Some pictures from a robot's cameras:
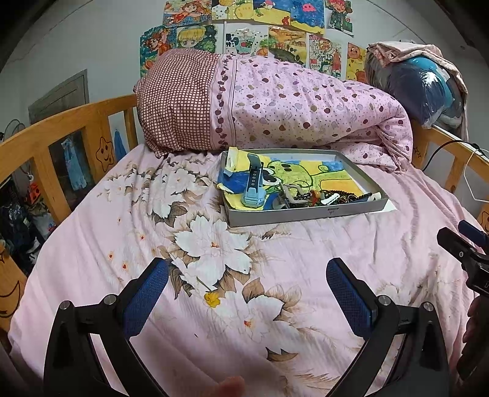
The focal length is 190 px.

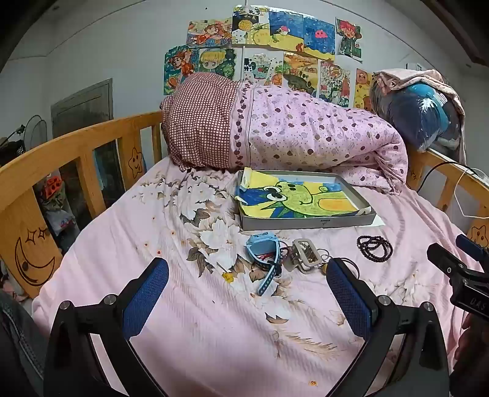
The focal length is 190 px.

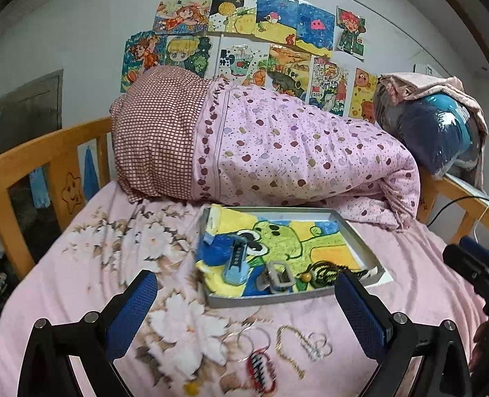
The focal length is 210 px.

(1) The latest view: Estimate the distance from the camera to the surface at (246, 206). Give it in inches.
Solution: 19.9 inches
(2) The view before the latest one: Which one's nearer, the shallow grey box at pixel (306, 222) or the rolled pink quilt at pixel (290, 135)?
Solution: the shallow grey box
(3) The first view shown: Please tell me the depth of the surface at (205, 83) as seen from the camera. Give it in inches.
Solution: 16.9 inches
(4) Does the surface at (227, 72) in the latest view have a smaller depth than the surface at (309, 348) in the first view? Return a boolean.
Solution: false
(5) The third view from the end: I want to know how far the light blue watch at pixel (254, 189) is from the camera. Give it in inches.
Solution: 12.9 inches
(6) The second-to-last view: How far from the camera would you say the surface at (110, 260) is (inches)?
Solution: 10.1 inches
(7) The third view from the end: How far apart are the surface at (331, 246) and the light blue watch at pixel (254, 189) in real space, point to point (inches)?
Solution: 6.4 inches
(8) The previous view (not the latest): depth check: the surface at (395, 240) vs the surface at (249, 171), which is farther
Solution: the surface at (249, 171)
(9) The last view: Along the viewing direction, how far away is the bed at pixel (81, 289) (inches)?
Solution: 9.1 inches
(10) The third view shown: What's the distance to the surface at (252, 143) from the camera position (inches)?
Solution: 19.3 inches
